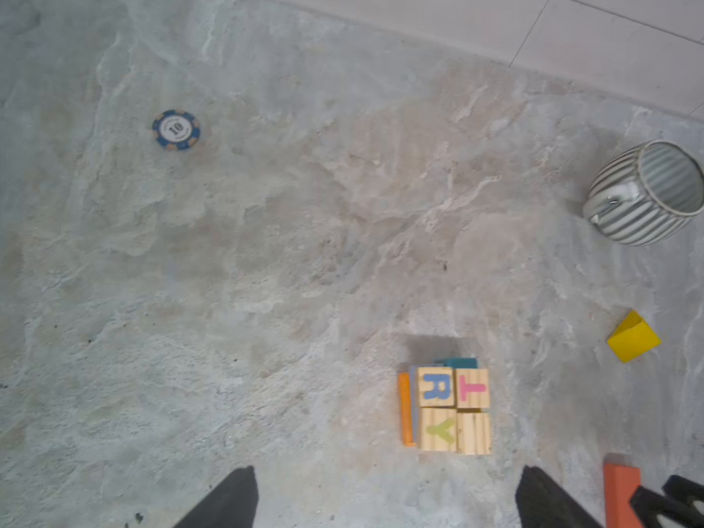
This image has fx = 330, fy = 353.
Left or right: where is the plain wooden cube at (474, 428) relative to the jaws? My answer: right.
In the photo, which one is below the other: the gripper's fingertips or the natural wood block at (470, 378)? The gripper's fingertips appear below the natural wood block at (470, 378) in the photo.
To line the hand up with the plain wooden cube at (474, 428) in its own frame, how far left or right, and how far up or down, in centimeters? The in-plane displacement from the gripper axis to the plain wooden cube at (474, 428) amounts to 7.3 cm to the right and 12.5 cm down.
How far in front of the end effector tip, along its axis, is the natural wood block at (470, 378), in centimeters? 15.8 cm from the fingertips.
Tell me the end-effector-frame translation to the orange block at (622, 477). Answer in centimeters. The fingertips will meet the orange block at (622, 477) after a gripper-frame move of 23.1 cm to the right, 20.4 cm down and 14.9 cm forward.
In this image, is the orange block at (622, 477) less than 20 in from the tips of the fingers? yes
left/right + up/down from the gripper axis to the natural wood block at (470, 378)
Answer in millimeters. The sideways and vertical offset from the gripper's axis to the natural wood block at (470, 378) is 73 mm to the right and 98 mm down.
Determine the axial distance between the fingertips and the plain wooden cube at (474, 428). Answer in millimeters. Approximately 134 mm.
